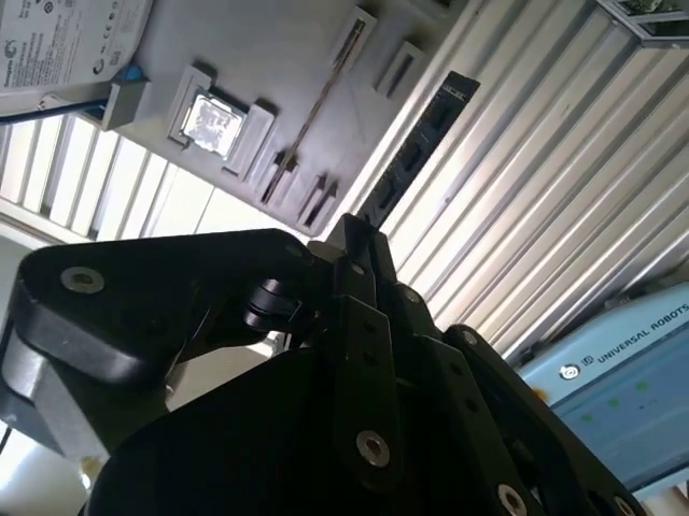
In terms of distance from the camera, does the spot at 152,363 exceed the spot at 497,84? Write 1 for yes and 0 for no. 0
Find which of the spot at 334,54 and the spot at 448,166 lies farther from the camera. the spot at 448,166
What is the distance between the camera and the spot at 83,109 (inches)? 10.0in
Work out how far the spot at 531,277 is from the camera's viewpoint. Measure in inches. 14.2in
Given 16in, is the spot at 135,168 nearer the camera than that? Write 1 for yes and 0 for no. 1
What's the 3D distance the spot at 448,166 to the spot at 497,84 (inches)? 2.5in
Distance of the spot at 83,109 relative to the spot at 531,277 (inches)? 13.8in
